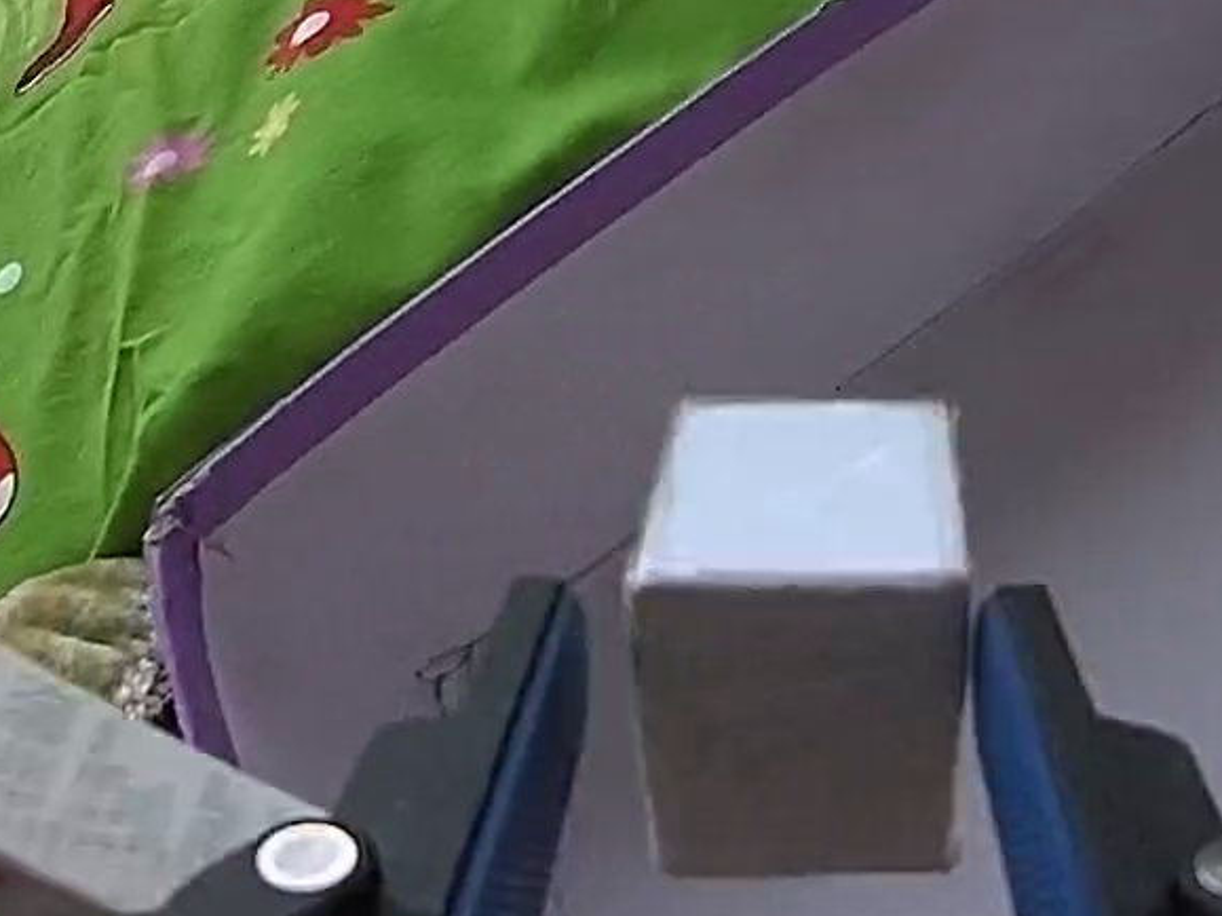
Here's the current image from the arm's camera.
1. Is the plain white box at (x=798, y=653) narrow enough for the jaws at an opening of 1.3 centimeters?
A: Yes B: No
B
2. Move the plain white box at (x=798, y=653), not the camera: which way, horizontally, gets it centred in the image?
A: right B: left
B
